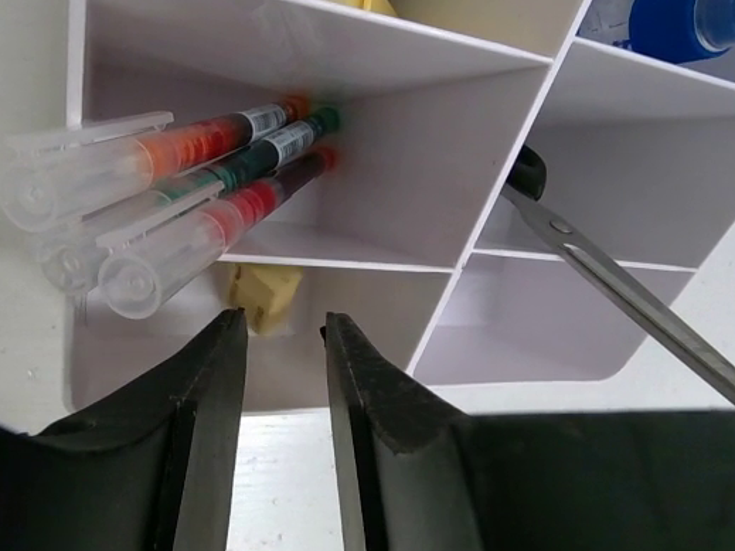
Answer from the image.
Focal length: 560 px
Prompt: quick check: the blue-capped bottle at [686, 17] left or right of the tool tip
Response: Pretty sure it's right.

Prompt: whats the distance gripper tips -> the small yellow eraser at [261, 283]
Response: The small yellow eraser at [261, 283] is 4.1 cm away.

Prompt: Along the approach direction, how far is the scissors at [524, 187] past the fingertips?
Response: Around 5.8 cm to go.

Prompt: In the left-right direction, how far is the scissors at [524, 187] from the fingers?
Response: Close to 8.1 cm to the right.

